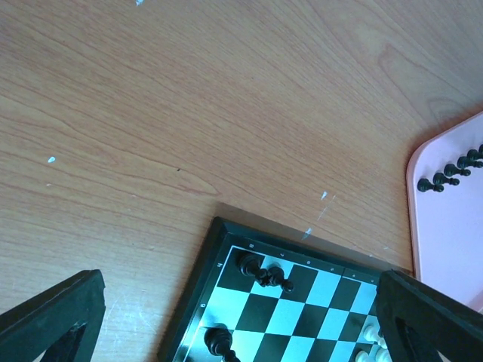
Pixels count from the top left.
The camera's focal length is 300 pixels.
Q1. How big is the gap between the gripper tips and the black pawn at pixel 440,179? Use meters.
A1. 0.335 m

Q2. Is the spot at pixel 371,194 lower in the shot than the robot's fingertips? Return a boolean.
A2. false

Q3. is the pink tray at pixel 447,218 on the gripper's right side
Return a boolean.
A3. true

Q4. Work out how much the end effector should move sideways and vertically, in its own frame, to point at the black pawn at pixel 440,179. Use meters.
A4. right: 0.229 m, down: 0.066 m

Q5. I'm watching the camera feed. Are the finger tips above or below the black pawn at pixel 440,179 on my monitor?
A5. below

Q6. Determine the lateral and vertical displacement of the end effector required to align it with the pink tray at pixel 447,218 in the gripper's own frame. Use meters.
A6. right: 0.264 m, down: 0.127 m

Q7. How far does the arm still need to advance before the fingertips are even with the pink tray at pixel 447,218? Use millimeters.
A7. 249 mm

